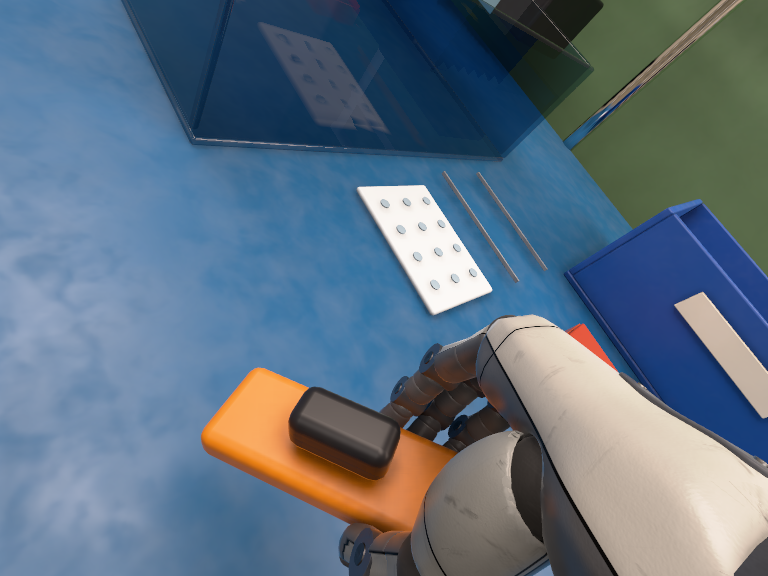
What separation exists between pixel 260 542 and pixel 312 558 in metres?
0.044

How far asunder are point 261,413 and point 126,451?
17.1cm

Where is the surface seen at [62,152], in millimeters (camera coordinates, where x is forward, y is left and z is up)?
(366, 299, 126)

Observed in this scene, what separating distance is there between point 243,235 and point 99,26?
0.321 m

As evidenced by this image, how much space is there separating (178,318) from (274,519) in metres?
0.185

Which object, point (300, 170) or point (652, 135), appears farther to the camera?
point (652, 135)

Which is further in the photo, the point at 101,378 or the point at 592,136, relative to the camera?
the point at 592,136

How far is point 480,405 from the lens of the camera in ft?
1.628

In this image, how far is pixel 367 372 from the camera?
0.427 metres

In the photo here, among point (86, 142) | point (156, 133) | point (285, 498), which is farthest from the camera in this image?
point (156, 133)

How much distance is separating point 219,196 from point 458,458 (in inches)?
16.61

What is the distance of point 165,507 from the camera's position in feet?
0.901

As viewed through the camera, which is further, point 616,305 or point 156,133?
point 616,305

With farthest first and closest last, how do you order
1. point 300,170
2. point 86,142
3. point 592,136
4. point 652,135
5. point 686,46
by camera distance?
point 592,136, point 652,135, point 686,46, point 300,170, point 86,142

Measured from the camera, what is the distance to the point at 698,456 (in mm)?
67

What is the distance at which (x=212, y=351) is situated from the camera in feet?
1.141

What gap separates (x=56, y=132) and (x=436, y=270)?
0.453m

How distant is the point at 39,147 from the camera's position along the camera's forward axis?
0.357 metres

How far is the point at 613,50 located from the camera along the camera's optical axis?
62.92 inches

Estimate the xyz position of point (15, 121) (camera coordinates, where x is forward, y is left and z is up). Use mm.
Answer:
(357, 334, 151)

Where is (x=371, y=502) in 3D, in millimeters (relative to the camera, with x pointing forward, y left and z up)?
(158, 5, -86)

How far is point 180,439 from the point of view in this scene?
300 mm

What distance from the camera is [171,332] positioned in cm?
33.7
